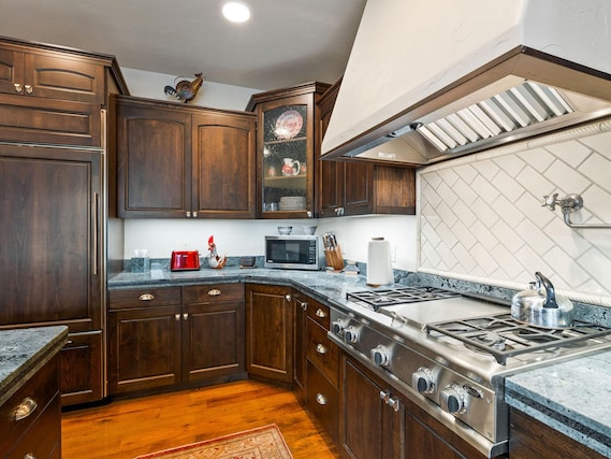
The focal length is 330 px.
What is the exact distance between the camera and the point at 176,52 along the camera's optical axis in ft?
8.83

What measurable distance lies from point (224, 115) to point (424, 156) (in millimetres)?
1786

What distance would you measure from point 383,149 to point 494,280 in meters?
0.85

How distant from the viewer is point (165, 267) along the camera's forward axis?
9.97 feet

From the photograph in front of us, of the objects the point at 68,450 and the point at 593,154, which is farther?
the point at 68,450

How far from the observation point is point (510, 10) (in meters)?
0.76

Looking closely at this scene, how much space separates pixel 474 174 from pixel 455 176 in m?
0.12

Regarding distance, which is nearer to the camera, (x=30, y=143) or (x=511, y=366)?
(x=511, y=366)

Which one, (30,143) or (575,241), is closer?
(575,241)

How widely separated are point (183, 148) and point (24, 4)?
1279 mm

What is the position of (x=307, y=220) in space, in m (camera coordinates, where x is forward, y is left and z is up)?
(3.50, -0.02, 0.09)

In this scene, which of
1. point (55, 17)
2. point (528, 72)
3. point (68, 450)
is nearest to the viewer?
point (528, 72)

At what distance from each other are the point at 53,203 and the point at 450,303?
245cm

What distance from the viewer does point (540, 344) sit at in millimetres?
968

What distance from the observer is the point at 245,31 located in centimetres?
240

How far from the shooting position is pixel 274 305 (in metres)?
2.54

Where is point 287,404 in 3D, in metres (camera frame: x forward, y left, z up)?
(2.34, 0.13, -1.23)

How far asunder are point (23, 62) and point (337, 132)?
6.96 feet

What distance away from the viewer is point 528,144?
4.74ft

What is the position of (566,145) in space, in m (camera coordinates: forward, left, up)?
(1.31, -1.02, 0.33)

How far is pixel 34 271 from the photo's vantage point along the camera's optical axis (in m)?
2.13

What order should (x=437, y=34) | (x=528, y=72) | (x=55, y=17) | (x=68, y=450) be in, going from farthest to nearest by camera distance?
(x=55, y=17), (x=68, y=450), (x=437, y=34), (x=528, y=72)

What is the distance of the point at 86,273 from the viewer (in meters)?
2.24
